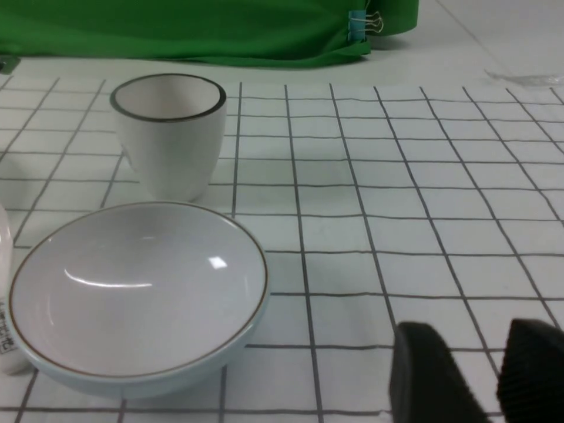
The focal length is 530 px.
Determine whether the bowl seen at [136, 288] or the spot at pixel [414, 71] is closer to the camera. bowl seen at [136, 288]
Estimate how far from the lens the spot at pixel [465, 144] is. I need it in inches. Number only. 19.3
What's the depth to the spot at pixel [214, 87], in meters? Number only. 0.375
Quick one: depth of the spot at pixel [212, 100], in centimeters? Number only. 37.7
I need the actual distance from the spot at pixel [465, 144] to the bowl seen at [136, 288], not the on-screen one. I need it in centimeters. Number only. 32.4
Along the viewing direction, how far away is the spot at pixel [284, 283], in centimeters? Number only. 33.6
